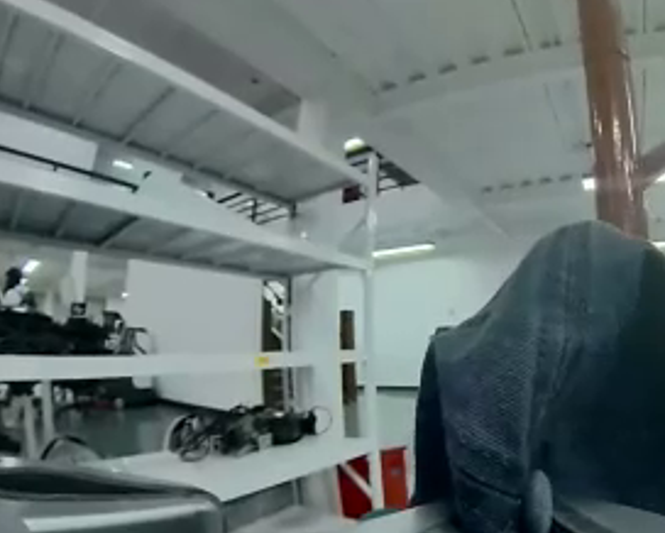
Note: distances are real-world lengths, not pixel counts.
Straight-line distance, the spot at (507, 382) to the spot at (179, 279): three hundred ninety-six centimetres.
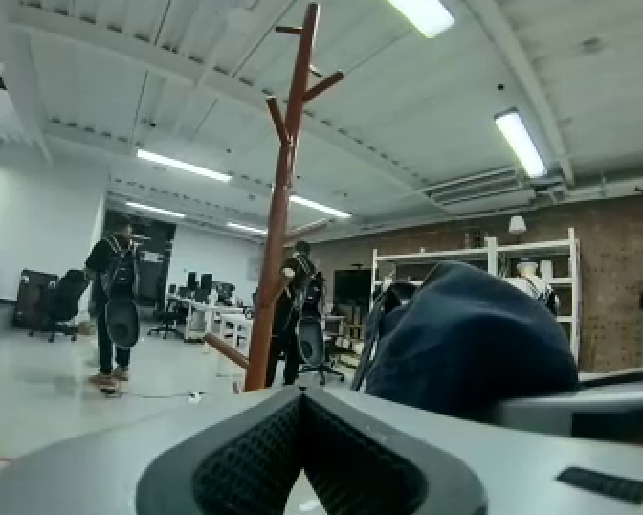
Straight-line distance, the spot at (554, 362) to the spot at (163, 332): five hundred thirty-eight centimetres.
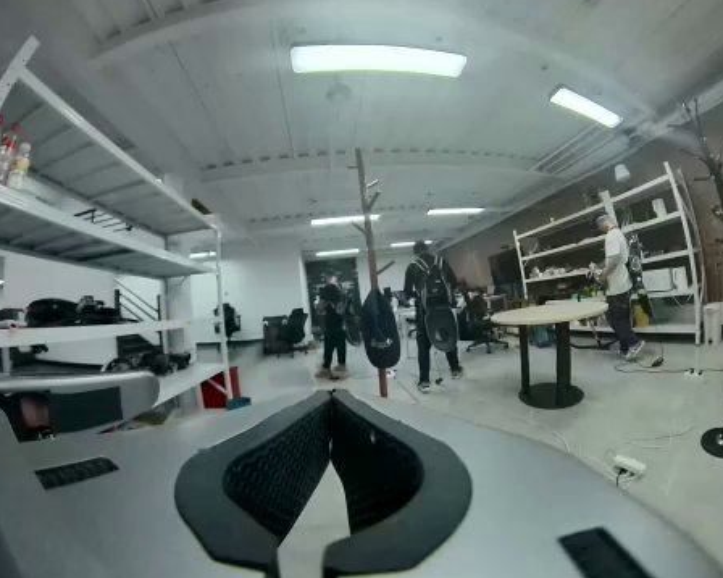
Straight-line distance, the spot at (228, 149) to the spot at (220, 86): ninety centimetres.
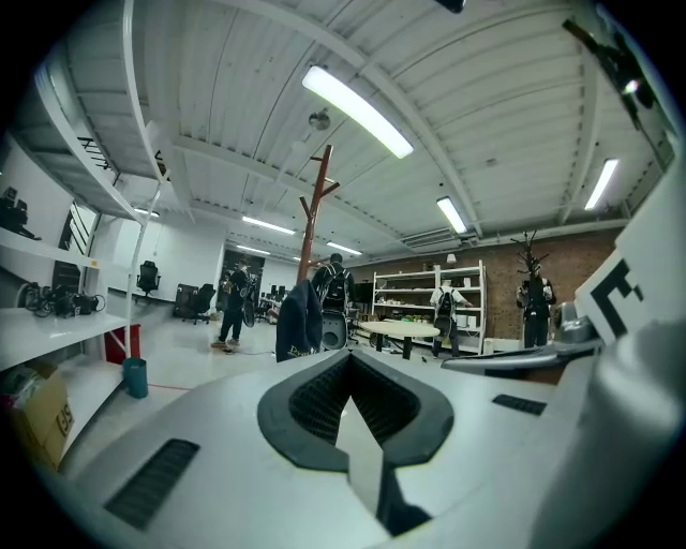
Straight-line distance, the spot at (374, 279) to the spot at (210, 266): four hundred seventy-three centimetres.
